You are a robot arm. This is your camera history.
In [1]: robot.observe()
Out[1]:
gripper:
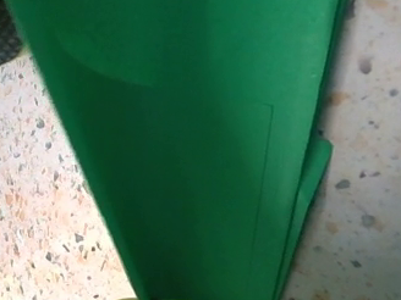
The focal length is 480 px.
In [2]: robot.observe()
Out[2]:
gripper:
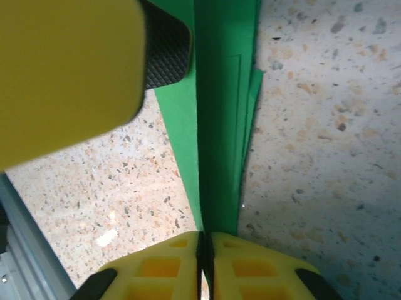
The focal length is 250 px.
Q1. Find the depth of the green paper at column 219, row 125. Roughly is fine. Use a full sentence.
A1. From the viewpoint of this photo, the green paper at column 219, row 125 is 8 centimeters away.

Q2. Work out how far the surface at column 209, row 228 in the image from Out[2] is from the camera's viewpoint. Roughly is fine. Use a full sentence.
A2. The distance between the lens and the surface at column 209, row 228 in the image from Out[2] is 9 centimeters.

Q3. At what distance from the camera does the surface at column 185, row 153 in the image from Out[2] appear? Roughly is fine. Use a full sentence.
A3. The distance from the camera to the surface at column 185, row 153 in the image from Out[2] comes out to 9 centimeters.

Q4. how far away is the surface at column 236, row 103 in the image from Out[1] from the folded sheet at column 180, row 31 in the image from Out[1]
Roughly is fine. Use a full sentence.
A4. A string stretched from the folded sheet at column 180, row 31 in the image from Out[1] to the surface at column 236, row 103 in the image from Out[1] would measure 2 centimeters.

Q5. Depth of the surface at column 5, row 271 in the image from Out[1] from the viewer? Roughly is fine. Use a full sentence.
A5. The depth at the surface at column 5, row 271 in the image from Out[1] is 16 centimeters.

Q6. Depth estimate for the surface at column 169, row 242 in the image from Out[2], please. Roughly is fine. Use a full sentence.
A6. The surface at column 169, row 242 in the image from Out[2] appears at a camera distance of 8 centimeters.

